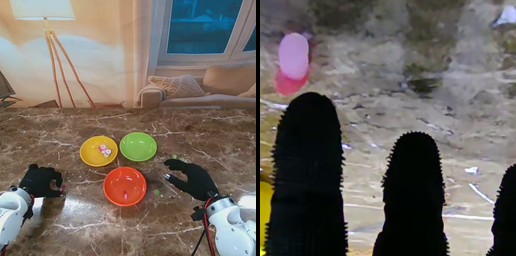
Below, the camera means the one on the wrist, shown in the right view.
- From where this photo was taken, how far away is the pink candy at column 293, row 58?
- Roughly 12.0 cm.
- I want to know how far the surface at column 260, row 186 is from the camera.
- Roughly 26.6 cm.
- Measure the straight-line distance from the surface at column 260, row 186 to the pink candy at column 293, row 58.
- Roughly 16.6 cm.
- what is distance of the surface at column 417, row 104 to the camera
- Roughly 14.7 cm.
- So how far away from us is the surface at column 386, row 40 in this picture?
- Roughly 11.5 cm.
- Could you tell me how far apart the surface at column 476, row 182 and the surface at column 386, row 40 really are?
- Roughly 13.2 cm.
